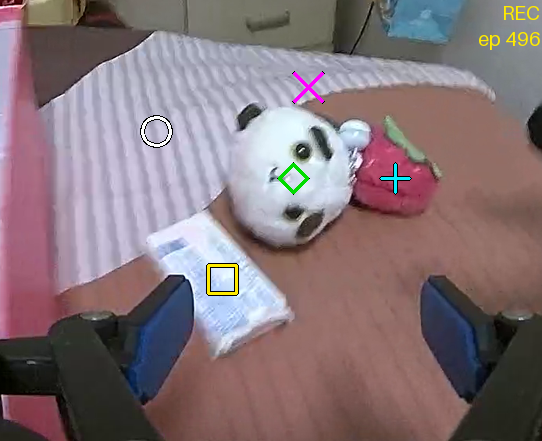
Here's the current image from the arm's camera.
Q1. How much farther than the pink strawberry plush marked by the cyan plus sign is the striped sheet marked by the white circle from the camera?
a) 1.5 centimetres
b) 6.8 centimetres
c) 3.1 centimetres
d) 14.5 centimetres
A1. b

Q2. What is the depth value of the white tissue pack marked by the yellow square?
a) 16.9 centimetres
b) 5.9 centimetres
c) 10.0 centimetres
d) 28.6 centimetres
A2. d

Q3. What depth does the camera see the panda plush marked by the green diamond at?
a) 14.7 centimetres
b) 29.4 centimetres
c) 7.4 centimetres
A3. b

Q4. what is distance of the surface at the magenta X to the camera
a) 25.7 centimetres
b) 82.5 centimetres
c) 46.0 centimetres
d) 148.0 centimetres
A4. c

